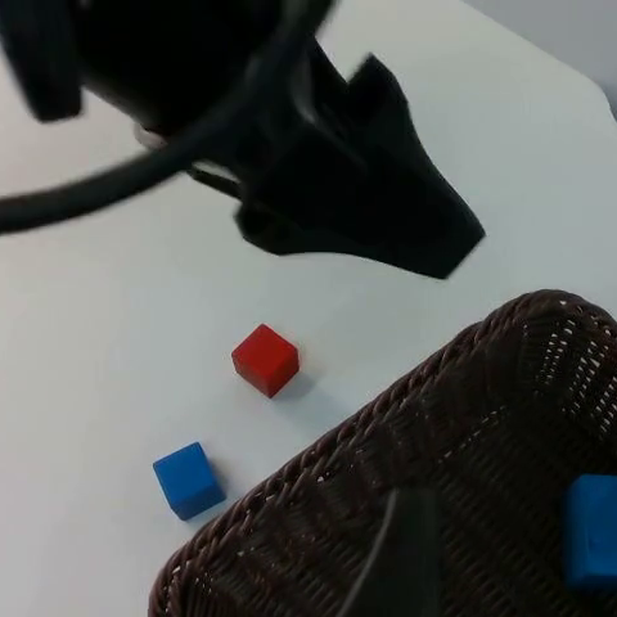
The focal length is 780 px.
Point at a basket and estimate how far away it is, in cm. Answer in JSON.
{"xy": [544, 397], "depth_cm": 49.0}
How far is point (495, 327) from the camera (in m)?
0.447
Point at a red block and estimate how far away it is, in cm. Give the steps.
Location: (266, 360)
Edges: (245, 339), (287, 381)
Size in the image = √((287 - 245)² + (381 - 339)²) = 59 px
Actual size ≈ 3.7 cm
Depth = focal length · actual size / size in the image = 780 · 3.7 / 59 = 48.9 cm
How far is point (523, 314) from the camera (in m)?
0.451
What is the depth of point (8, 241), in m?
0.556
